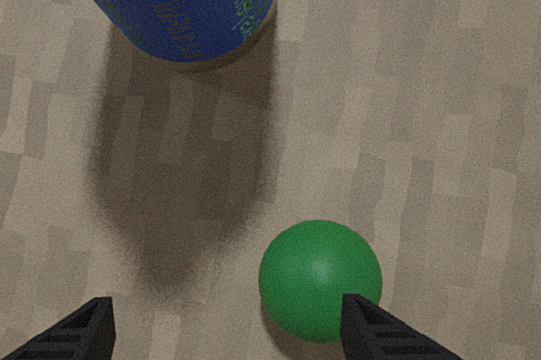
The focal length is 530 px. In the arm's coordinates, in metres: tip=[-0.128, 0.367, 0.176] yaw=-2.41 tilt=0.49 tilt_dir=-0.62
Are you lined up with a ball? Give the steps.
Ball: pixel (316, 278)
Where the gripper would land: (251, 277)
Offset right in the image ≈ 0.023 m
Offset up in the image ≈ 0.005 m
Image right, in the arm's axes = (cos(yaw), sin(yaw)) = (cos(-2.41), sin(-2.41)) = (-0.744, -0.668)
Image up, in the arm's axes = (-sin(yaw), cos(yaw)) = (0.668, -0.744)
Move = offset right × image right + offset up × image up = 0.023 × (-0.744, -0.668) + 0.005 × (0.668, -0.744) = (-0.014, -0.019) m
New position = tip + move = (-0.128, 0.367) + (-0.014, -0.019) = (-0.142, 0.348) m
Length of the move = √((-0.014)² + (-0.019)²) = 0.024 m
Lined up (within 0.02 m)? 0.024 ≥ 0.02, so no
